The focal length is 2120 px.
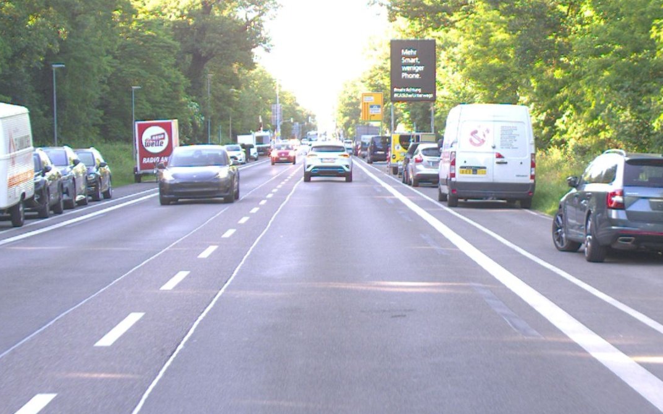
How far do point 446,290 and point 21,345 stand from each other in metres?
6.62

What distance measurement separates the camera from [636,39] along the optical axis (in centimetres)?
6305

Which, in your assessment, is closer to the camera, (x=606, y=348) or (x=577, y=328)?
(x=606, y=348)

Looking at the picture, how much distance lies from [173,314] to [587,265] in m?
8.93

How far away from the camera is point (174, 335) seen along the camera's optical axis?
16.1 meters

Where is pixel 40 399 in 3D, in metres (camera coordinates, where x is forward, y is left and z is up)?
(12.28, 1.68, -1.11)

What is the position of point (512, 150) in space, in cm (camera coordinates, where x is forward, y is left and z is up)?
(4908, -420, 129)

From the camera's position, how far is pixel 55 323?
57.2 feet

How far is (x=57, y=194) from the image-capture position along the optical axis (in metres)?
45.1

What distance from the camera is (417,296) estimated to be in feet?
66.6

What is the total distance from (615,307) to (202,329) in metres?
4.42

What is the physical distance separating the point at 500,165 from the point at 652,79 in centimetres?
1983

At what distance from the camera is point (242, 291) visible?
20.7 meters

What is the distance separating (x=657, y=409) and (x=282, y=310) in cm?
722

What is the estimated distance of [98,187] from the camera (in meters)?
52.6

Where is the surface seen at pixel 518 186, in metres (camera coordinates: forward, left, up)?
(49.10, -4.34, 0.47)

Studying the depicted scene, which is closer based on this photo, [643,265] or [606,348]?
[606,348]

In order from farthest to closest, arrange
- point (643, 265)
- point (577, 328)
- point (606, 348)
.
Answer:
point (643, 265)
point (577, 328)
point (606, 348)

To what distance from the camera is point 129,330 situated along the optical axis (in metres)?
16.8

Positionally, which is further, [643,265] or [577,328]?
[643,265]

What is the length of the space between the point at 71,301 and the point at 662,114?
165 feet

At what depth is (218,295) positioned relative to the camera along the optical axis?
20450mm

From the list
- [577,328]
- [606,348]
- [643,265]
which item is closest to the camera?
[606,348]
